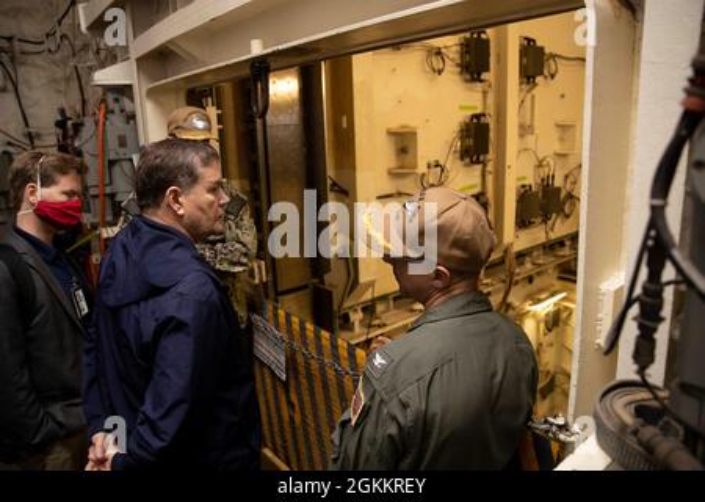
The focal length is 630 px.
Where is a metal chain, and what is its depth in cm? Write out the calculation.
Pixel: (306, 350)
Endpoints: (251, 317), (359, 377)
Size in pixels = sqrt((359 - 251)^2 + (377 - 317)^2) = 124 px
Real size ≈ 42.5 cm
Distance from the camera = focal length * real size / size in pixels = 630 * 42.5 / 124 = 215.9 cm
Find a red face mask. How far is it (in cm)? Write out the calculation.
Pixel: (60, 212)
Endpoints: (35, 210), (80, 215)
Size in pixels = sqrt((80 - 35)^2 + (215 - 210)^2) = 45 px
Real size ≈ 16.8 cm
Distance from the camera = focal length * real size / size in pixels = 630 * 16.8 / 45 = 235.2 cm
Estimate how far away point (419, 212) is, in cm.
144.5
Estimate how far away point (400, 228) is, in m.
1.479
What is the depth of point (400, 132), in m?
3.079
